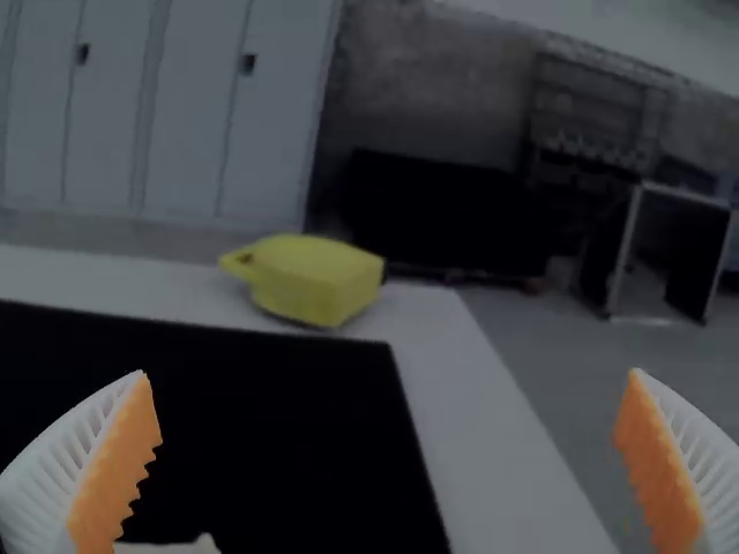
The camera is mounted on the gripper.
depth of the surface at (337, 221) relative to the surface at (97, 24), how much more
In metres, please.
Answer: 0.99 metres
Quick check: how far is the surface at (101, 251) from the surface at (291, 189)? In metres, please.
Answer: 1.13 metres
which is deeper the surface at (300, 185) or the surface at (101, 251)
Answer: the surface at (300, 185)
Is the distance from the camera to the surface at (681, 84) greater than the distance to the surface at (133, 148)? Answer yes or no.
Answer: yes
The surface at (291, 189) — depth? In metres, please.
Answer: 3.48 metres
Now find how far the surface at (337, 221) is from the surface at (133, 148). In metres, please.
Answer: 1.34 metres
